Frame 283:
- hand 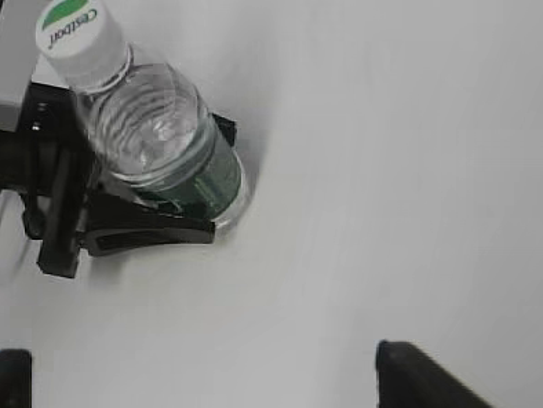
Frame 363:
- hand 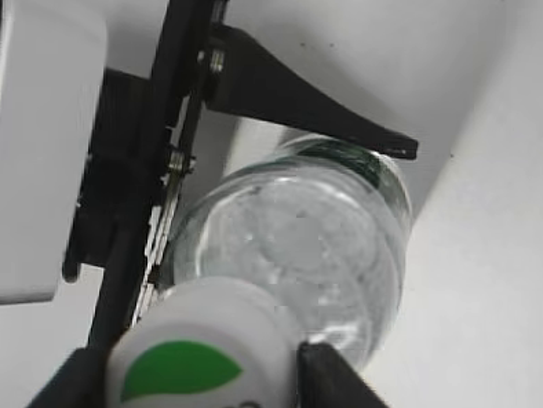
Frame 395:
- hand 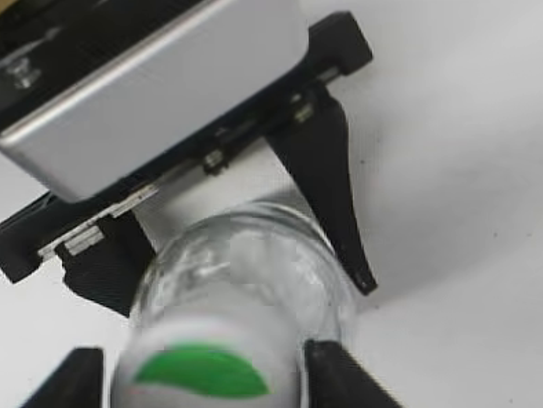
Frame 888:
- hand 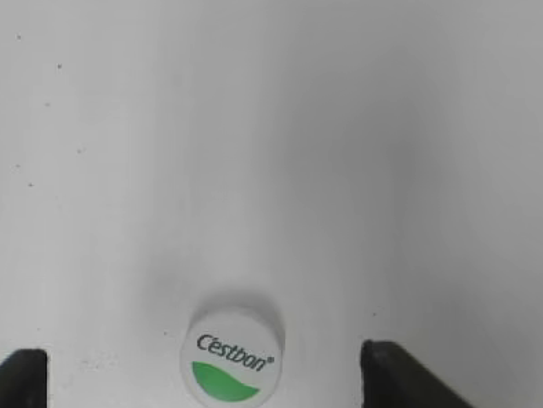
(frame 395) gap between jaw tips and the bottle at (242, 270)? ~4.1 centimetres.
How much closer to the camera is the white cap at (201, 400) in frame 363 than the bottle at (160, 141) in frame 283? 20.7 centimetres.
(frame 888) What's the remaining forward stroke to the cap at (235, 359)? ~6.4 centimetres.
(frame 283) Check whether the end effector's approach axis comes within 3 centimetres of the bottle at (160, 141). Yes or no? Yes.
